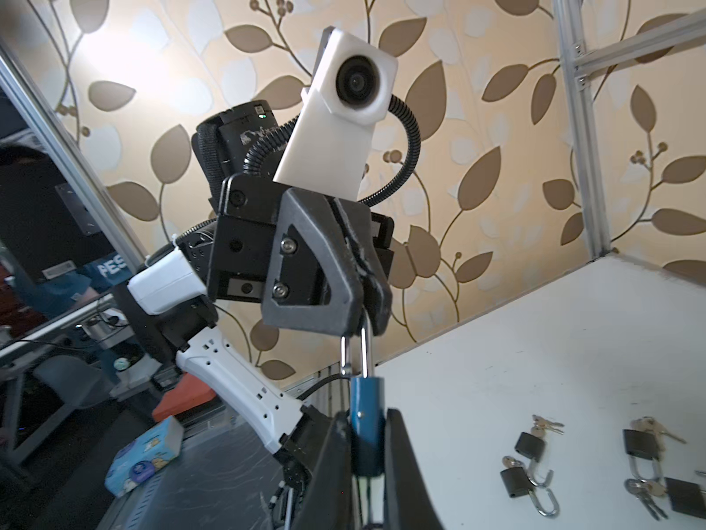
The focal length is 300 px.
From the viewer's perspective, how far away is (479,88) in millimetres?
631

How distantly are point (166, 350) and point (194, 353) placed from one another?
35 mm

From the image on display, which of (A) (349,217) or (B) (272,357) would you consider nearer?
(A) (349,217)

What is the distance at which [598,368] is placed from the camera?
481 millimetres

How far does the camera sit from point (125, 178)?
0.634m

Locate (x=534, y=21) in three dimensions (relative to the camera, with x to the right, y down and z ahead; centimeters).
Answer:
(38.6, -48.6, 59.9)

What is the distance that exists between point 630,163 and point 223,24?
0.867 metres

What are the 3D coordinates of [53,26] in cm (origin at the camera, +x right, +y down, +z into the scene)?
(-53.4, -39.8, 55.2)

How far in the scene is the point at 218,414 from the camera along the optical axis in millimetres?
839

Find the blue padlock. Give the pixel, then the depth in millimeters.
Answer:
(365, 422), 84 millimeters

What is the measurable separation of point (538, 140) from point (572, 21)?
0.219m

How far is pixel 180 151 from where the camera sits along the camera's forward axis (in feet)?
2.056

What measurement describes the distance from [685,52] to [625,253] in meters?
0.414

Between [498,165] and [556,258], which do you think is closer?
[498,165]

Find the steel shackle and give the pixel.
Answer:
[367, 352]

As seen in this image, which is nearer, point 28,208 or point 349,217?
point 349,217

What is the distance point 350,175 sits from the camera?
6.76 inches

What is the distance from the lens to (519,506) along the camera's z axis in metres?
0.379

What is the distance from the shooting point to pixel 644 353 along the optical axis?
1.525 feet
